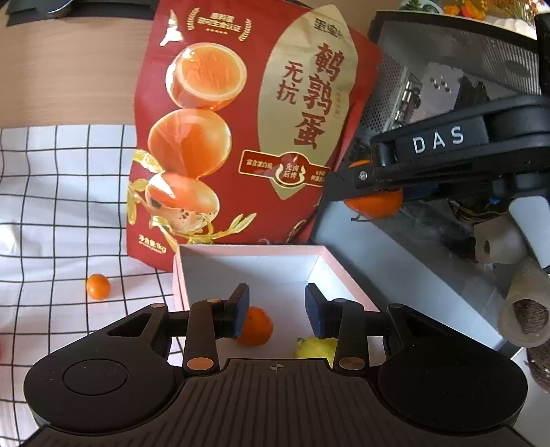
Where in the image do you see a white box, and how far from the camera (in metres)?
[248, 266], 0.309 metres

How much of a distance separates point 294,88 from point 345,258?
0.24m

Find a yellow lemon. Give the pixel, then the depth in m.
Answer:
[315, 347], 0.218 m

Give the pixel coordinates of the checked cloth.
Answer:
(52, 206)

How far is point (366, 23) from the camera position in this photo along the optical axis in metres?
0.27

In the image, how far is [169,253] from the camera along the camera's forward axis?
0.29 meters

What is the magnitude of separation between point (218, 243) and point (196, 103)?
157mm

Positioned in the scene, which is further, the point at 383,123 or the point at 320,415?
the point at 383,123

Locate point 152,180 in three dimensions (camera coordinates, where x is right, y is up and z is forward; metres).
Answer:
(-0.134, 0.051, 0.254)

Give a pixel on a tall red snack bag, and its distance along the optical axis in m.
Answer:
(241,120), 0.239 m

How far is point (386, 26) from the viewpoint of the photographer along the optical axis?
0.839ft

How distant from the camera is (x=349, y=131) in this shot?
307 mm

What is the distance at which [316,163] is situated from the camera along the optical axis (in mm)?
293

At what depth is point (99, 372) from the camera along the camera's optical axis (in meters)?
0.05

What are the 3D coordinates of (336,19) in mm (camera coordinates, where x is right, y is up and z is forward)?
(74, 249, 226)

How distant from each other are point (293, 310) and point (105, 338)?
27.8 centimetres

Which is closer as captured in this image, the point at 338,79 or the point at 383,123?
the point at 338,79

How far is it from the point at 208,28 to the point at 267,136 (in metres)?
0.13

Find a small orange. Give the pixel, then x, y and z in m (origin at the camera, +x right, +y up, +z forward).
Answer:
(98, 286), at (-0.192, -0.065, 0.226)

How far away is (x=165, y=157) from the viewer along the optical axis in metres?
0.24

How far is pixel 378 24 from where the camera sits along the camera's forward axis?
0.26 m

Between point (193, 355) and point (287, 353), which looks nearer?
point (193, 355)
